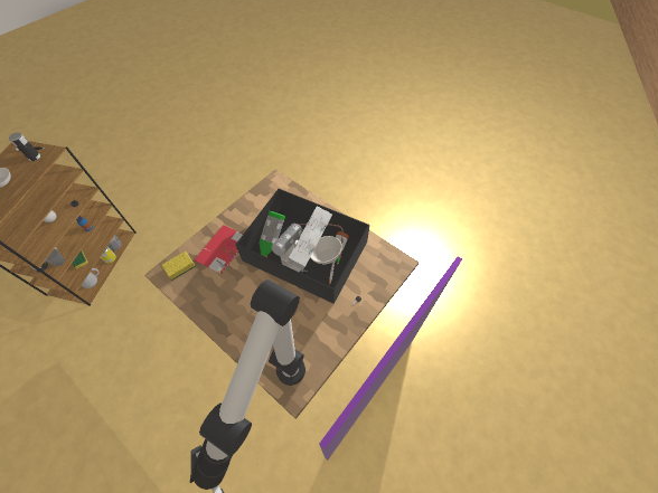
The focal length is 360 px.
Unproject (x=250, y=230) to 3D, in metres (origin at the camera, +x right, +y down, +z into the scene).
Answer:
(-0.297, -0.060, 1.362)

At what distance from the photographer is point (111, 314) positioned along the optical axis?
2.116 meters

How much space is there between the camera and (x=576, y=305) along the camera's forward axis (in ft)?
6.985

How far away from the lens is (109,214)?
2.506 meters

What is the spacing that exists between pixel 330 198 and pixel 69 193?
155.3cm

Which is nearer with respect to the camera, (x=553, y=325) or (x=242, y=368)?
(x=242, y=368)

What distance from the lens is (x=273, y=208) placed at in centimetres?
147.2

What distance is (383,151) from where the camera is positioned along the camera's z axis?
281.8cm

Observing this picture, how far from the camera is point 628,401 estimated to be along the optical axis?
185.0 centimetres

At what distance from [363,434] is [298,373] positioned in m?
0.854

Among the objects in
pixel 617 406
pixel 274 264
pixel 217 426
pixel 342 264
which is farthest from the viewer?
pixel 617 406

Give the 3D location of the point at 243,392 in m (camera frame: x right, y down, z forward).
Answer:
(-0.172, 0.294, 0.731)

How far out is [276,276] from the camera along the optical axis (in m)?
1.369

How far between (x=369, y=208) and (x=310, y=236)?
52.05 inches

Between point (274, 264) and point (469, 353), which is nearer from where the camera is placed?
point (274, 264)

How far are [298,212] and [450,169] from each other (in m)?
1.646

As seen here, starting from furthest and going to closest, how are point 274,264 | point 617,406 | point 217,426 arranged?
point 617,406 > point 274,264 > point 217,426

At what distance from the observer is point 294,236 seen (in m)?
1.314

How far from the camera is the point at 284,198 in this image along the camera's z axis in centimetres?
148.0

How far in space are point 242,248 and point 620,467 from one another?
2010 mm

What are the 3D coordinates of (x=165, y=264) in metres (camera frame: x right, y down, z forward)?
(-0.618, 0.067, 1.366)

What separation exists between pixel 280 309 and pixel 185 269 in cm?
78.7
